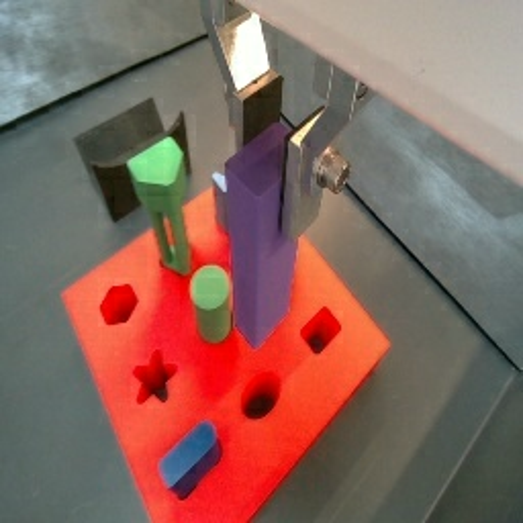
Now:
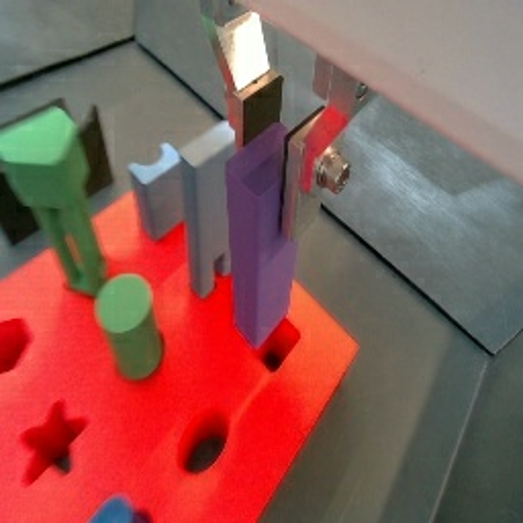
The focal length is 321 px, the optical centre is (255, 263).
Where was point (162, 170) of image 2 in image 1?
hidden
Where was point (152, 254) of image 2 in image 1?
[225, 245]
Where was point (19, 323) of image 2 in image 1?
[129, 288]
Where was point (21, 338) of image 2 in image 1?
[131, 299]
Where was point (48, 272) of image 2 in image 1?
[147, 251]
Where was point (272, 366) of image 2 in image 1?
[316, 349]
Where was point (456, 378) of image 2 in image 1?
[480, 385]
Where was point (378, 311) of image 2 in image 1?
[414, 314]
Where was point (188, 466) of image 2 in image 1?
[248, 413]
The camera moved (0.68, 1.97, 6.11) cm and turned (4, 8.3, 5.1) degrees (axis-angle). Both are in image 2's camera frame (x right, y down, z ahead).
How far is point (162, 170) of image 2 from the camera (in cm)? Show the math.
Match in image 1: hidden, so can't triangulate
Depth: about 25.3 cm
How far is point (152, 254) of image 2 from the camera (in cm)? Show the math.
Match in image 1: (225, 245)
Lens distortion: small
Corrected for the turn = (225, 245) rotated by (-4, -8.3, -5.1) degrees = (177, 272)
Disparity in x = 177 - 152 = 25 px
Pixels from centre = 177 - 255 = -78 px
Depth = (focal length * move right - pixels from centre * move ahead) / disparity = (321 * 0.68 - (-78) * 6.11) / 25 = (218.28 - (-476.58)) / 25 = 694.86 / 25 = 27.8 cm
